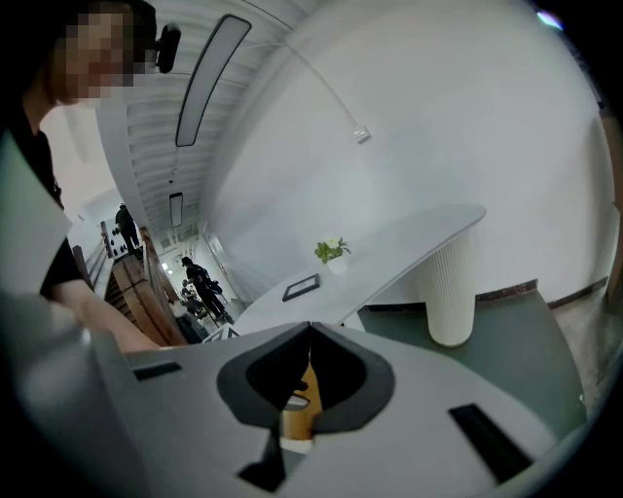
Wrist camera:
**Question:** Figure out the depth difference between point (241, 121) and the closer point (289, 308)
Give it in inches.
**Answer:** Around 28.8 in, I think.

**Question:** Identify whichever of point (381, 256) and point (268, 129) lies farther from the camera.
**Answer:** point (268, 129)

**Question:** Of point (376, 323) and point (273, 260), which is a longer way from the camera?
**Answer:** Farther: point (273, 260)

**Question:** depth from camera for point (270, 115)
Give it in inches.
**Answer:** Estimated at 39.7 in.

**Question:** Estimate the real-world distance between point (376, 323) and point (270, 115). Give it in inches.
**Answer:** Just about 80.7 in.

